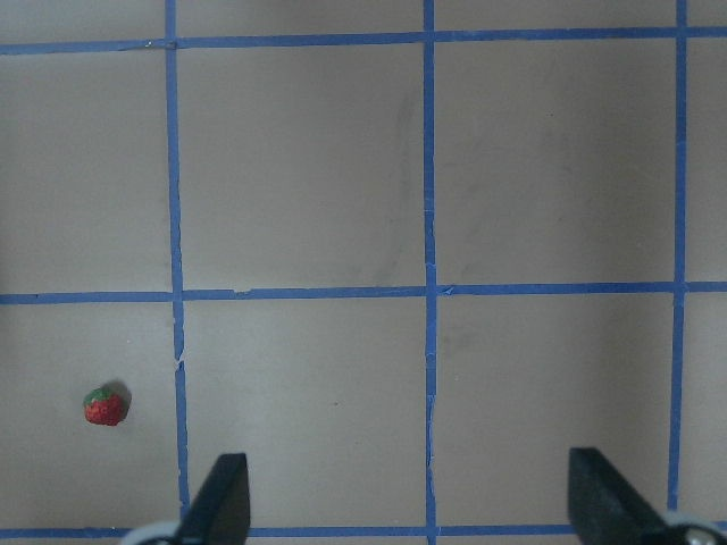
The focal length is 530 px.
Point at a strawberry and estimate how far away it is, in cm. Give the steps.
Pixel: (105, 408)
Edge pixels: (83, 405), (126, 405)
Size in the image = 126 - 83 = 43 px
Real size ≈ 3.8 cm
Depth = focal length * real size / size in the image = 530 * 3.8 / 43 = 46.8 cm
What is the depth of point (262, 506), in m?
0.517
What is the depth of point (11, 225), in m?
0.499
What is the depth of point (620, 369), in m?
0.503
